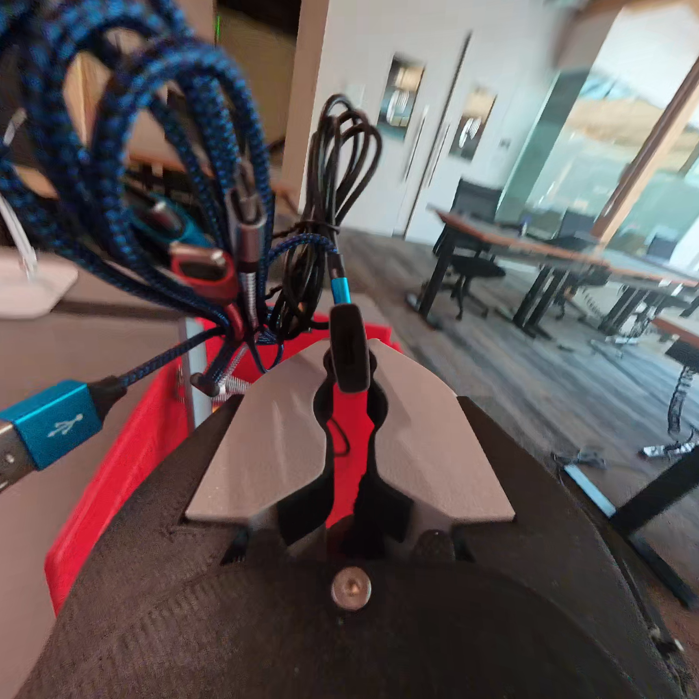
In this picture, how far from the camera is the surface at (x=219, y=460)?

0.07 m

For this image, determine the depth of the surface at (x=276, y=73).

5.20 m

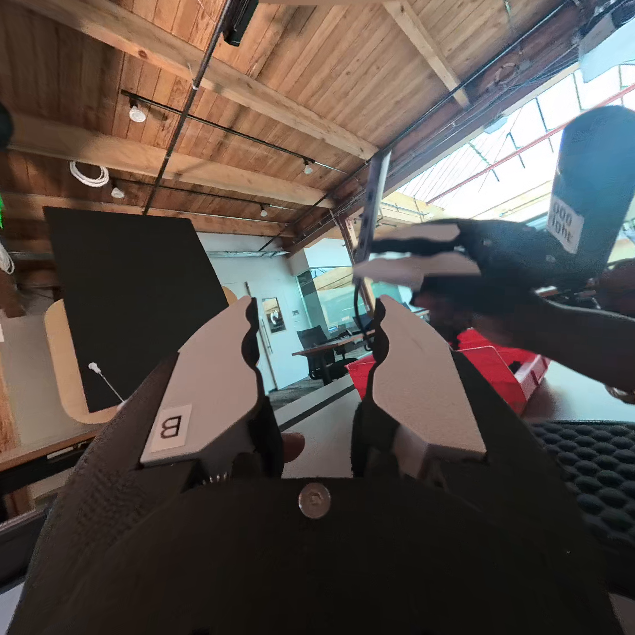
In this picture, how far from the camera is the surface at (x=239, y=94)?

2.43 m

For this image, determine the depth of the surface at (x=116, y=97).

2.42 m

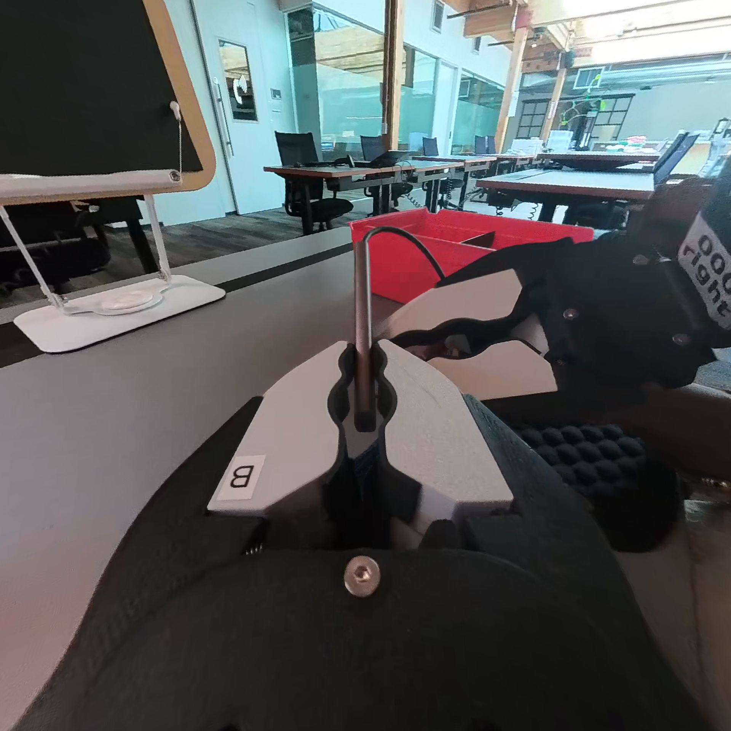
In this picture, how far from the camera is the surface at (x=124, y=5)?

0.35 m

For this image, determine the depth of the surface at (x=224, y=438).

0.08 m

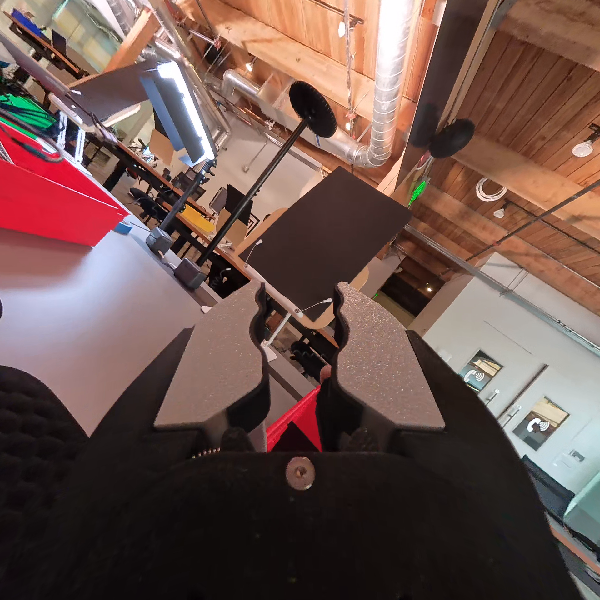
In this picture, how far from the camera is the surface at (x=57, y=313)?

0.31 m

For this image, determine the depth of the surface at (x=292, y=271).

0.68 m

